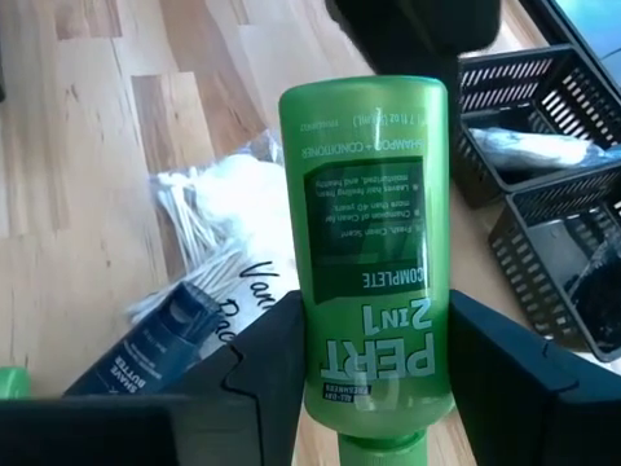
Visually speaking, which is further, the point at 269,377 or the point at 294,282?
the point at 294,282

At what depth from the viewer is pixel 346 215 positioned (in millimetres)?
81

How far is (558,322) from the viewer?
0.802 ft

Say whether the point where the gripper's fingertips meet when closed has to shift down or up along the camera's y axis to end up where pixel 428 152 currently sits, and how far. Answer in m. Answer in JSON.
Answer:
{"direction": "up", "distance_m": 0.035}

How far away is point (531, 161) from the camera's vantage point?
266mm

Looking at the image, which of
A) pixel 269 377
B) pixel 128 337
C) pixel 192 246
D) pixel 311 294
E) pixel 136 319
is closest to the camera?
pixel 269 377

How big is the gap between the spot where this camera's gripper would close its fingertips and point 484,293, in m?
0.200

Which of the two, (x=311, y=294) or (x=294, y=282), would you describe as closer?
(x=311, y=294)

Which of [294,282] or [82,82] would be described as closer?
[294,282]

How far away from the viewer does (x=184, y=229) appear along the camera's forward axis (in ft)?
0.812

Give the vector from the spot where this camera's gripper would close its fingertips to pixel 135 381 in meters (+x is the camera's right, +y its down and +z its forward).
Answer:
(-0.097, 0.049, 0.087)

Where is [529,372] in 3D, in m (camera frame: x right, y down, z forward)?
(0.033, 0.021, 0.061)

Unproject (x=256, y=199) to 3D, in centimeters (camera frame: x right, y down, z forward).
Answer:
(-3.1, -2.0, 25.3)

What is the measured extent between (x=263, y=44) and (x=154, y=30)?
83mm

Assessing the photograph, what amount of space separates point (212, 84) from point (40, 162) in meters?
0.125

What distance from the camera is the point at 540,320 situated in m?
0.262

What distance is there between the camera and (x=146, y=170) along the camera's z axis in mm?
278

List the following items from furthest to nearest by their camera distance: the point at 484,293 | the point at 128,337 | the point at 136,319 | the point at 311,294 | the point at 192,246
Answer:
the point at 484,293, the point at 192,246, the point at 136,319, the point at 128,337, the point at 311,294

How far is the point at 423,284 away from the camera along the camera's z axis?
0.274 ft

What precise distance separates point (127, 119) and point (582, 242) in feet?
1.141

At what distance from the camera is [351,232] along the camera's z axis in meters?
0.081

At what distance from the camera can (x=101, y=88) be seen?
0.983ft

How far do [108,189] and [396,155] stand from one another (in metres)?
0.236

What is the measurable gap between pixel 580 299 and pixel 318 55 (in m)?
0.275

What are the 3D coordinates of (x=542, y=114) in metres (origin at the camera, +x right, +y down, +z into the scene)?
(0.210, -0.107, 0.364)

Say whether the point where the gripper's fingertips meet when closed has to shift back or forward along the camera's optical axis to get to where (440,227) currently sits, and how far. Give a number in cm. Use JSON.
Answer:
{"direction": "back", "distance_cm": 2.3}

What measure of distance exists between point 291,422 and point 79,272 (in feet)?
0.667
